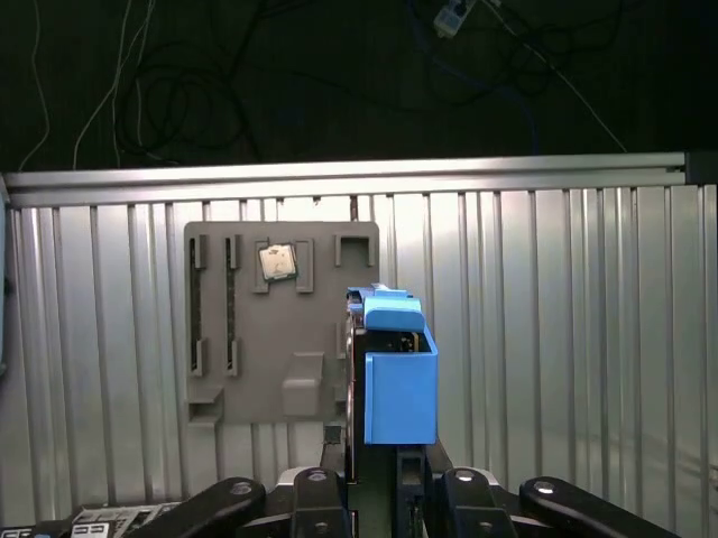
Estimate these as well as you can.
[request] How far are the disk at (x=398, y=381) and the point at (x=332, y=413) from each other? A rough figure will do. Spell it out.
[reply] three hundred seventy-seven millimetres
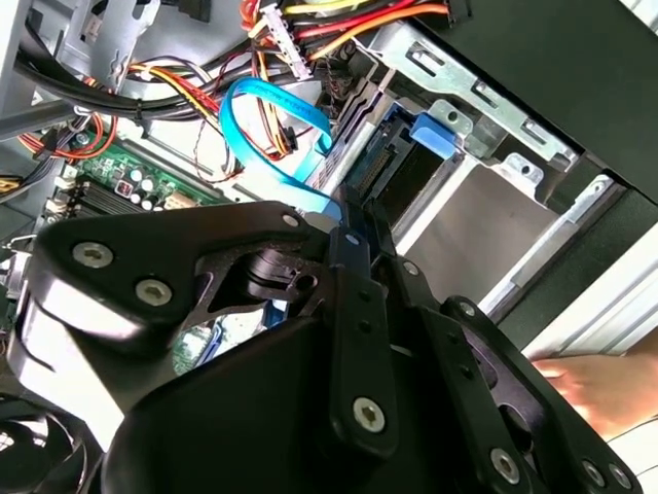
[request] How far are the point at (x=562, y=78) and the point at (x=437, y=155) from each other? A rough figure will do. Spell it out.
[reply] forty-seven millimetres
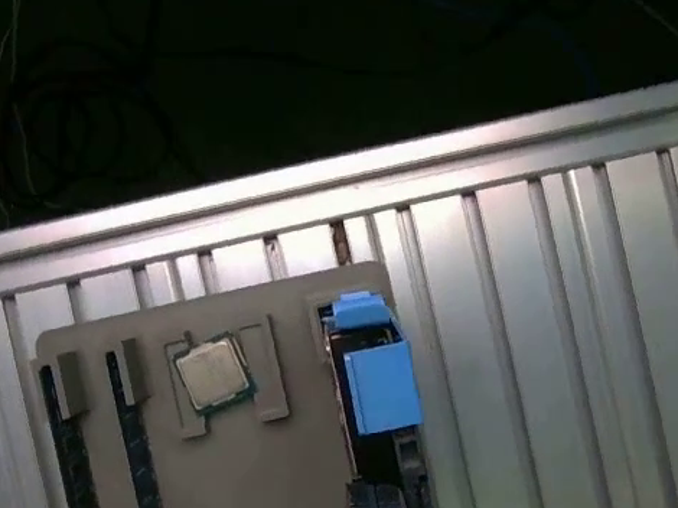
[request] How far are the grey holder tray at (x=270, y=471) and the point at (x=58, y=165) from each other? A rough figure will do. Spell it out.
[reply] one thousand twenty-nine millimetres
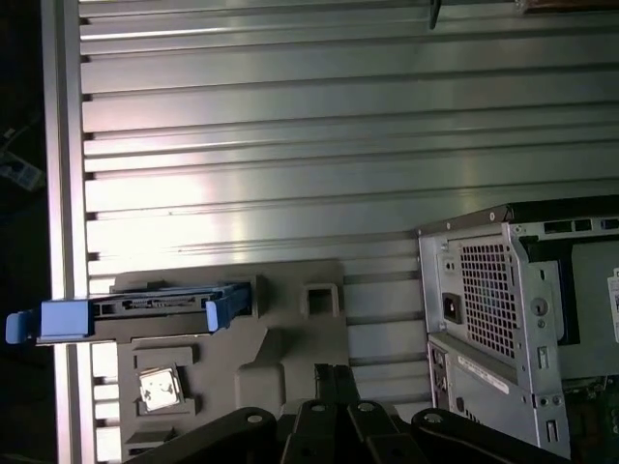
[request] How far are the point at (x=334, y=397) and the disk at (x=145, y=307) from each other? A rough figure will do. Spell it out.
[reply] one hundred thirty-four millimetres
